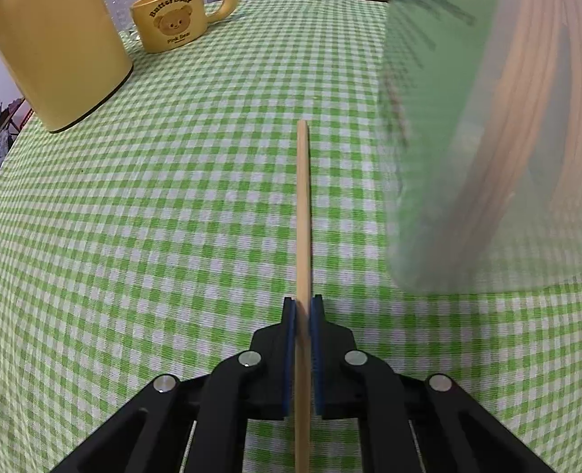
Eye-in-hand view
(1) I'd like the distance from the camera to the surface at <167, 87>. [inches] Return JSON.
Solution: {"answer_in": 8.8}
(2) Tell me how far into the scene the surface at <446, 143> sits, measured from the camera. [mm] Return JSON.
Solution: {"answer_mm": 59}
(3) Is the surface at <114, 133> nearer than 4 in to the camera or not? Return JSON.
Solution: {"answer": false}
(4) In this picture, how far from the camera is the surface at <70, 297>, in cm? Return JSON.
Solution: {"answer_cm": 13.8}
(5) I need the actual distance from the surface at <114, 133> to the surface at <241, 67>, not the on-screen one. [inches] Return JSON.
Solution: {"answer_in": 5.3}
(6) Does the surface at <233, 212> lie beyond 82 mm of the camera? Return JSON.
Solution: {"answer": true}
